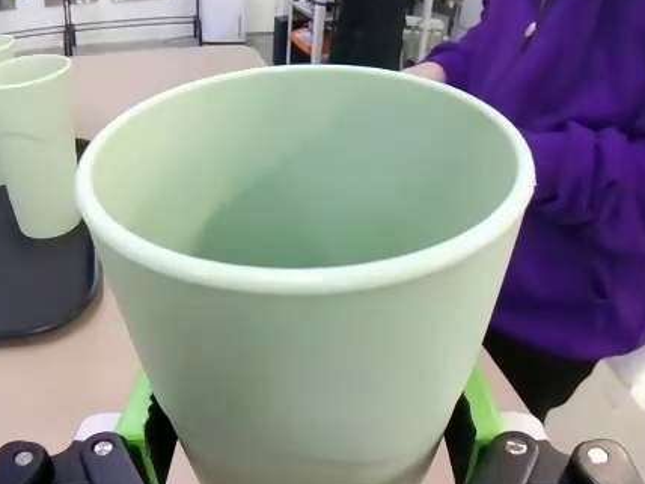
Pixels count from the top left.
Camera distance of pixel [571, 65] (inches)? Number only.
19.5

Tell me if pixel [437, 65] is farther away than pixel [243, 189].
Yes

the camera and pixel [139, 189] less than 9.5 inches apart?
Yes

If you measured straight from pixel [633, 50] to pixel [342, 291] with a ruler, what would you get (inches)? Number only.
20.7

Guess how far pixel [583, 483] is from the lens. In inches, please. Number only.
3.4

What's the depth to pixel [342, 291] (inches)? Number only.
2.5

